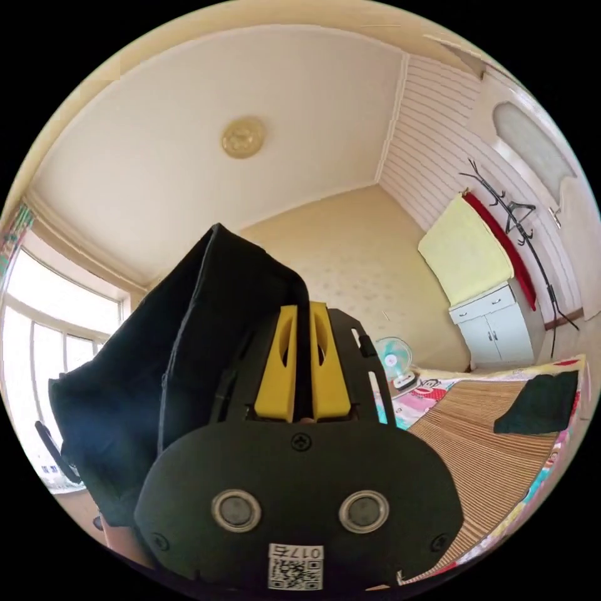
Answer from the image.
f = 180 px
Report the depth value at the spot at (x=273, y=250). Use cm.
206.2
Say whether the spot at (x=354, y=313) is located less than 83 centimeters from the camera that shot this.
no
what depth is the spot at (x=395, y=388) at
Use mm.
1259
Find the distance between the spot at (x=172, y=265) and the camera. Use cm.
213.9
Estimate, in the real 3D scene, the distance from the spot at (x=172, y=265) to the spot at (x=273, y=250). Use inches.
61.2
